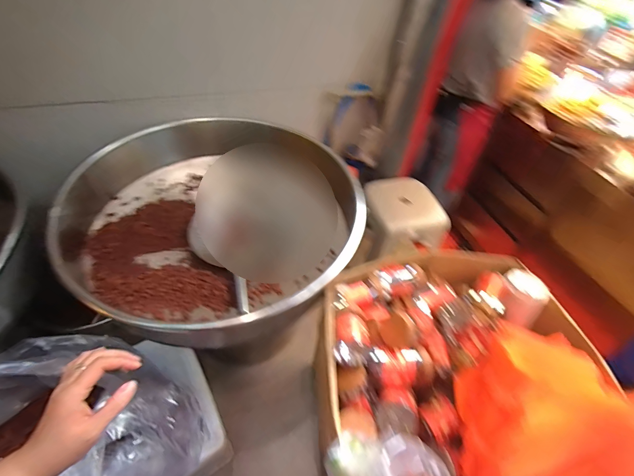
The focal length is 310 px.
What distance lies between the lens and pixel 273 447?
1.104m

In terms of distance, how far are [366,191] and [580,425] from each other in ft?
3.112

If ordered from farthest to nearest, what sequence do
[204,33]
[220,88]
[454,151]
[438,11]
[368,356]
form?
[454,151], [220,88], [438,11], [204,33], [368,356]

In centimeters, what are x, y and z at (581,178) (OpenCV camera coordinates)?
(126.5, -28.2, 150.1)

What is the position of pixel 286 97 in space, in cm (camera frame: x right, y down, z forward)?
(-14.1, -66.2, 148.0)

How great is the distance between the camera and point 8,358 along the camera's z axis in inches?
27.25

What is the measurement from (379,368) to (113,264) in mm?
814

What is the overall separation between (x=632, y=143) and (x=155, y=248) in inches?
69.13

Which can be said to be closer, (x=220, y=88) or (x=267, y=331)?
(x=267, y=331)

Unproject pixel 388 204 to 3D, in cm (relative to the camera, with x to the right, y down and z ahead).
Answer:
(28.7, -13.6, 126.8)

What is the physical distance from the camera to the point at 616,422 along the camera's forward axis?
53.8 centimetres

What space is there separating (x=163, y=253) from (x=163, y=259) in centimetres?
3.1

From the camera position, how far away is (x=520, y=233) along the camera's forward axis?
1735 millimetres

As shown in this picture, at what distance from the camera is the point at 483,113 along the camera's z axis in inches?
53.84

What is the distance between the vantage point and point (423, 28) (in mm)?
1073

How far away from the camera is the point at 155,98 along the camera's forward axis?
1.057 meters

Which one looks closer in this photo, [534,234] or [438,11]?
[438,11]

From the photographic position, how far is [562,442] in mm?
500

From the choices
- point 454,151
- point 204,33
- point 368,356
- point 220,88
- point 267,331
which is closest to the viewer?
point 368,356

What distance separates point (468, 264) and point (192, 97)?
43.92 inches

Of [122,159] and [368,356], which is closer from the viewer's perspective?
[368,356]

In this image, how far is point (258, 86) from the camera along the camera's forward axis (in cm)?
132.2

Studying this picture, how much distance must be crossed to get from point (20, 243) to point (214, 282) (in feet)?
1.511
